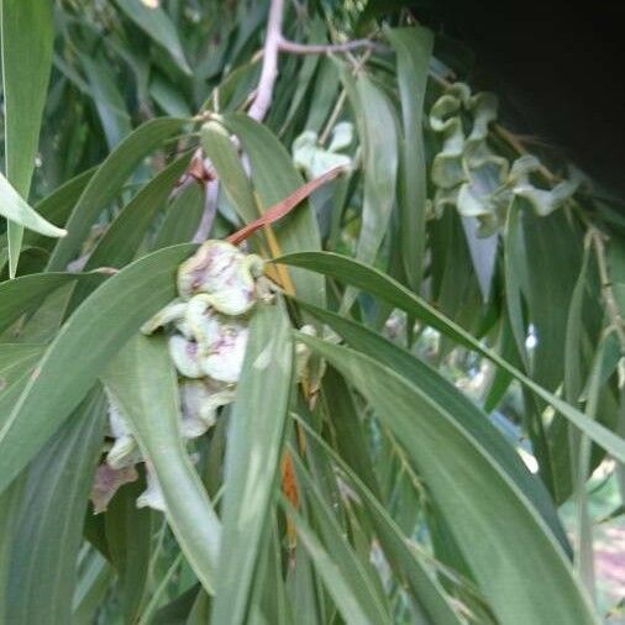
[request] Does a 5.8 cm opening suffice to grasp the curled seed pod at pixel (221, 277) across its width?
[reply] yes
[request] How far away from the viewer does the green leaf at pixel (452, 405) sit?
[reply] 54.6 cm
[request] Exceeds 2 cm in width: the twisted pod cluster at pixel (195, 352)?
[reply] yes
[request] How long would a straight line from the curled seed pod at pixel (221, 277) to the twisted pod cluster at pixel (195, 352) be?
[reply] 3.4 cm
